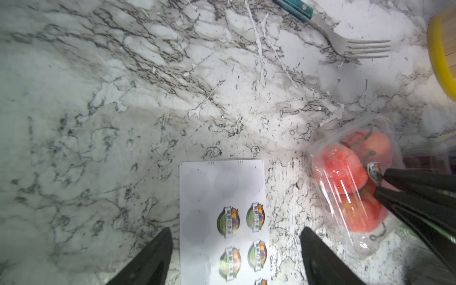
[request] In cm, what are the coordinates of the round fruit sticker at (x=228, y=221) in a camera-aligned frame (x right, y down, z forward) whose origin is the gripper's fingertip point?
[reply] [-0.4, 0.7, 3.3]
